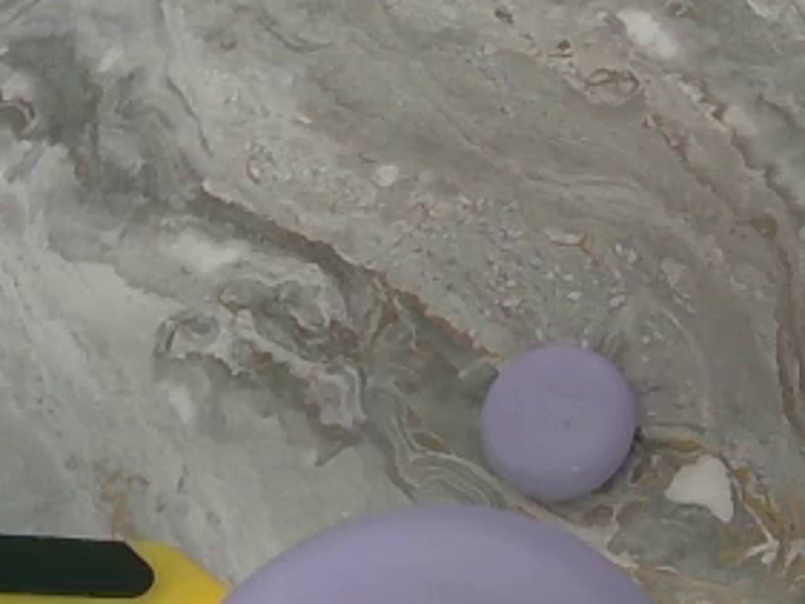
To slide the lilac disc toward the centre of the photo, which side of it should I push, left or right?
right

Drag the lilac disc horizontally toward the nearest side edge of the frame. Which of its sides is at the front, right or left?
right

